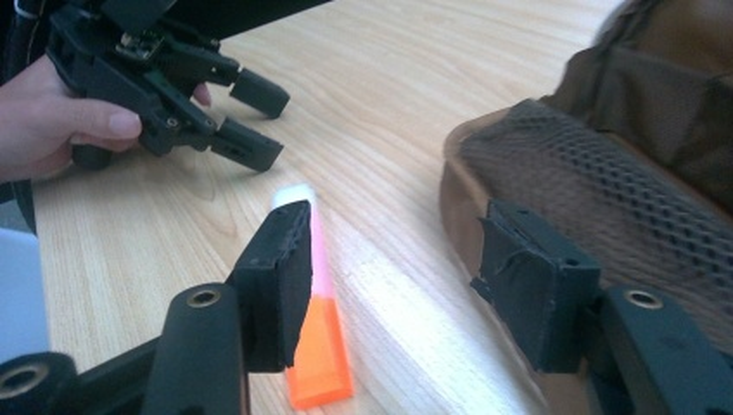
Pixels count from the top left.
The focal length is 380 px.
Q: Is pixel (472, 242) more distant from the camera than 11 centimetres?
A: yep
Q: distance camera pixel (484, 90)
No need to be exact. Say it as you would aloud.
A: thirty centimetres
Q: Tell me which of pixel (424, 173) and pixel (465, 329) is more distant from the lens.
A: pixel (424, 173)
